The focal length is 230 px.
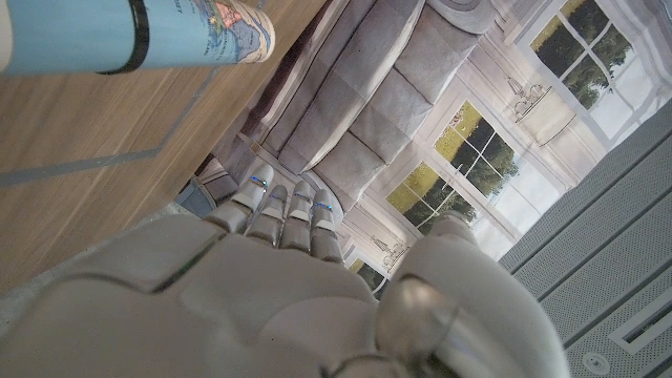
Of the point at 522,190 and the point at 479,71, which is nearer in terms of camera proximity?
the point at 479,71

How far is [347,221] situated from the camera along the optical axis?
0.737m

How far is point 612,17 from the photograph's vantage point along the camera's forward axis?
0.602 m

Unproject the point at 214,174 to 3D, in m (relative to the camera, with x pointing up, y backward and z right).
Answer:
(0.060, -0.694, -0.366)

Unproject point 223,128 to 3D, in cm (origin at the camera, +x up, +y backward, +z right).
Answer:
(16.2, -60.2, -29.6)

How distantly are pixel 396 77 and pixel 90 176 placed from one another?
62.4 cm

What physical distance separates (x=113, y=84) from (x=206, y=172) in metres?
0.488

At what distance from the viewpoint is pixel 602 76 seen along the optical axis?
63.8cm

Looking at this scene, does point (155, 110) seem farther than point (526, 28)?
No

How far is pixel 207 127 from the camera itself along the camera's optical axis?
0.511 meters

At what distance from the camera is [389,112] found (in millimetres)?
626

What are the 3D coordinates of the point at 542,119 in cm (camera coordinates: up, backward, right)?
(20.5, -66.9, 58.7)

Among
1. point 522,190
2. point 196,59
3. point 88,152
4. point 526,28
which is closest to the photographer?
point 196,59

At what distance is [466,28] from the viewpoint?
1.982ft

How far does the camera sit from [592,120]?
66.4 cm

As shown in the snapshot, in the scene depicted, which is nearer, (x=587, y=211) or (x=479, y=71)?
(x=479, y=71)

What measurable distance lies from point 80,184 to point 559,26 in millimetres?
1028

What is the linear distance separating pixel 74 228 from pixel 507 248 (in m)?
1.030

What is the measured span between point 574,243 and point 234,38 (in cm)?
177.1

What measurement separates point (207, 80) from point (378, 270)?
0.674 metres

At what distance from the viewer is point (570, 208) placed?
1.381 metres

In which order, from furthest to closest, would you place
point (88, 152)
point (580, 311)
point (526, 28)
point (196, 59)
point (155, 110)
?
1. point (580, 311)
2. point (526, 28)
3. point (155, 110)
4. point (88, 152)
5. point (196, 59)

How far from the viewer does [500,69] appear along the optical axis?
0.634 m
